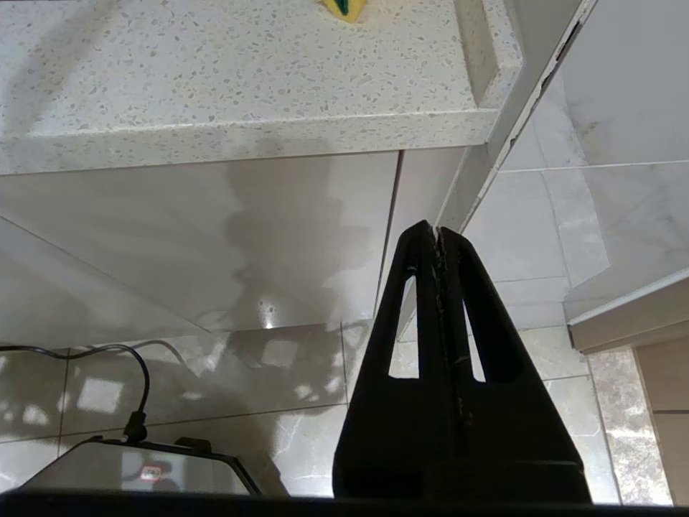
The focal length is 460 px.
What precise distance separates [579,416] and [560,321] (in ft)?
0.712

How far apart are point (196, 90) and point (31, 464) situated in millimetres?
1144

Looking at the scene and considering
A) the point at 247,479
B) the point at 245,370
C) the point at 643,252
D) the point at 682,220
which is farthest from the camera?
the point at 245,370

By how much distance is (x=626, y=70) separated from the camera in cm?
23.8

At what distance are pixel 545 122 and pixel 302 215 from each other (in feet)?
0.854

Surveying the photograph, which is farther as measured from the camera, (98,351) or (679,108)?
(98,351)

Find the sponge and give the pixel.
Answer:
(345, 9)

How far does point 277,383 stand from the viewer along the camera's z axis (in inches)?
42.27

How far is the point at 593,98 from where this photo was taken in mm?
259

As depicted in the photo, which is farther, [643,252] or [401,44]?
[643,252]

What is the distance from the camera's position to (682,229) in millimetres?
493

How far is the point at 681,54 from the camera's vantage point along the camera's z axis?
9.08 inches

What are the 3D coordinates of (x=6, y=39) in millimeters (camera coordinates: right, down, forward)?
(-210, -136, 309)

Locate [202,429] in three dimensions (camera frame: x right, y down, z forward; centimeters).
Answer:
(-31.8, 38.8, 107.5)

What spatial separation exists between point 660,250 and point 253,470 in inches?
36.26

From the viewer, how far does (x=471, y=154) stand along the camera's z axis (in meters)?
0.352

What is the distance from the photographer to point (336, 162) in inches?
14.40

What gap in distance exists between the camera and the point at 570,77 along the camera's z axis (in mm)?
237
